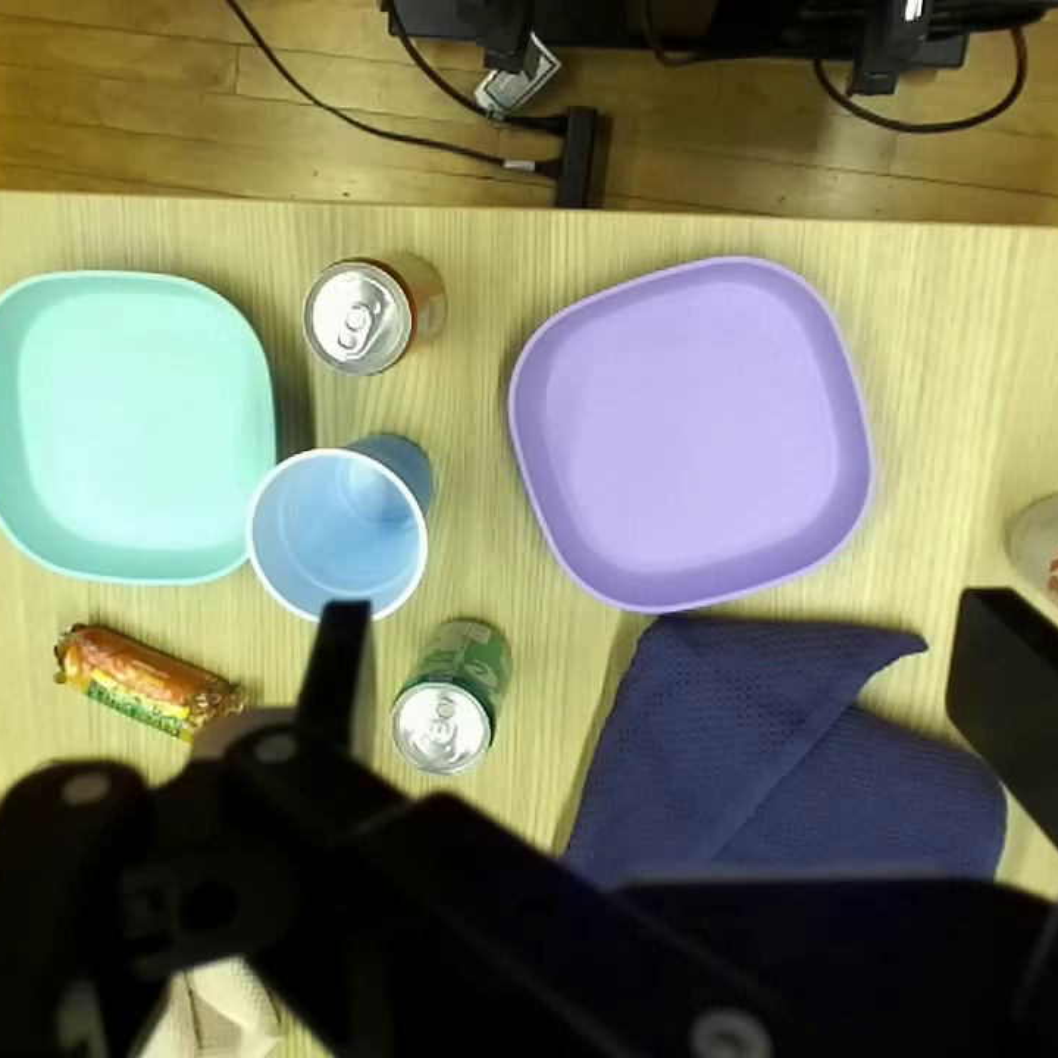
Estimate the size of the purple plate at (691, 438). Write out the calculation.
Actual span ≈ 18.5 cm
Edge pixels: (527, 491), (856, 381)
Span in the image = √((856 - 527)² + (491 - 381)²) = 347 px
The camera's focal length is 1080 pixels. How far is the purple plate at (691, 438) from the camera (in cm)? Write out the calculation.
Depth = focal length × actual span / span in the image = 1080 × 18.5 / 347 = 57.6 cm
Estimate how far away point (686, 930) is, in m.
0.09
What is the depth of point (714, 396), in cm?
60.1
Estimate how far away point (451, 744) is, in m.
0.56
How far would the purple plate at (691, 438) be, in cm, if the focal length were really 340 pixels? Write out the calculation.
Depth = focal length × actual span / span in the image = 340 × 18.5 / 347 = 18.1 cm
